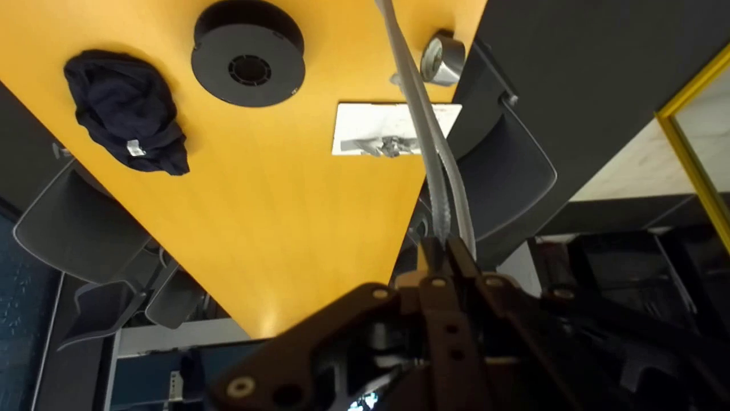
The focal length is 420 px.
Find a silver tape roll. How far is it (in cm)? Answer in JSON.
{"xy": [450, 61], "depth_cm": 78.4}
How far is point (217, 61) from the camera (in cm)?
73.4
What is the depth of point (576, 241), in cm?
484.3
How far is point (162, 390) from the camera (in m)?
4.05
